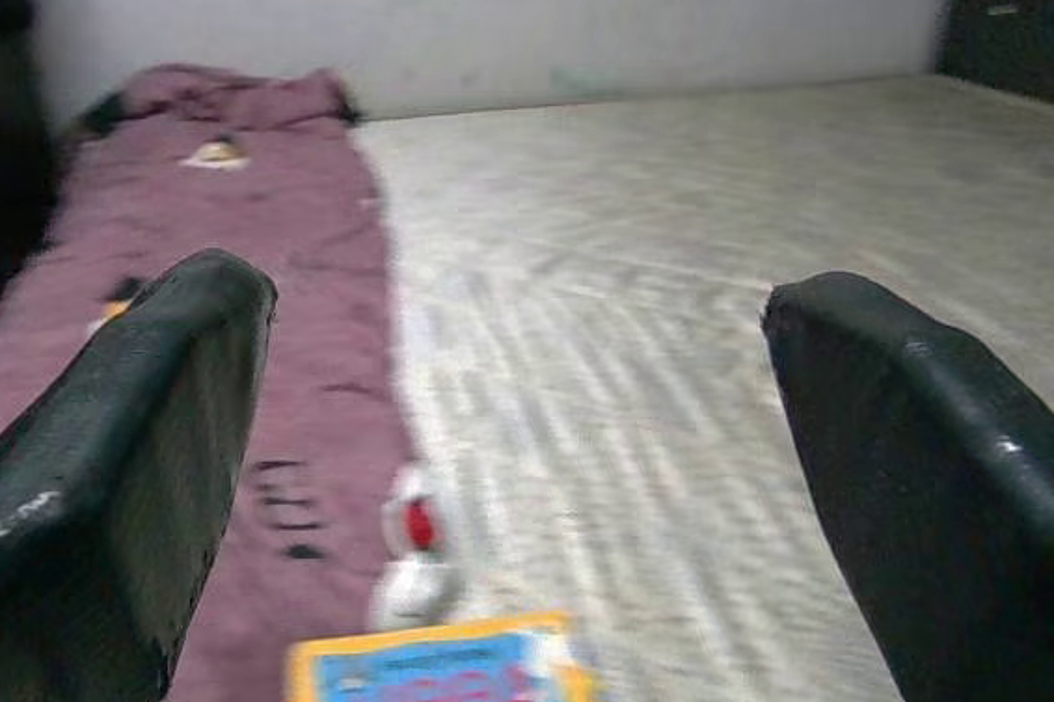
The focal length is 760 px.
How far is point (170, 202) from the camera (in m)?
1.038
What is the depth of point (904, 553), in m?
0.074
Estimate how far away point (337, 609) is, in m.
0.450
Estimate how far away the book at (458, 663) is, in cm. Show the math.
Real size ≈ 16.6 cm
Edge pixels: (287, 663), (581, 663)
Apparent size = 581 − 287 = 294 px
Distance = focal length × real size / apparent size = 760 × 16.6 / 294 = 42.9 cm
